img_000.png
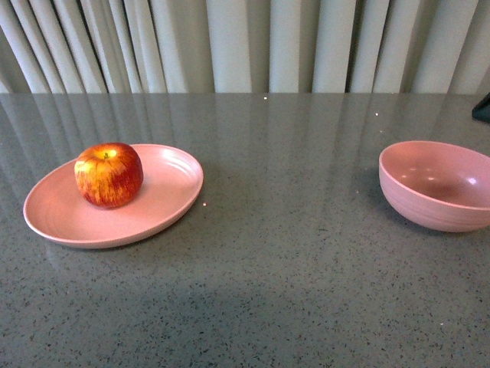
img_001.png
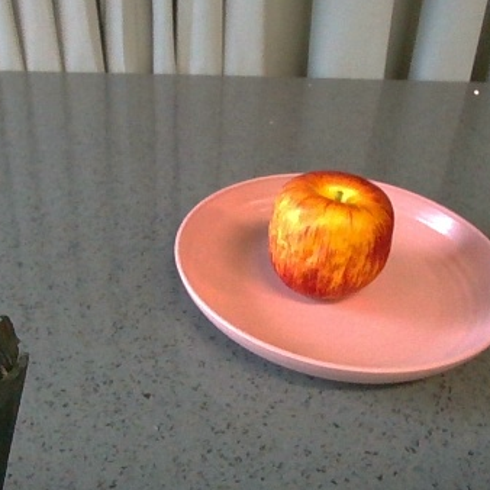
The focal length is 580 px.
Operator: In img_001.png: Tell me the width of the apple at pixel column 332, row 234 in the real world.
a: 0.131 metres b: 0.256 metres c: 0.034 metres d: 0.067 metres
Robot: d
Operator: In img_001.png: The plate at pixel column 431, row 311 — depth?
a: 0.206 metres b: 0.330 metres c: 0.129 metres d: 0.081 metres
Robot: b
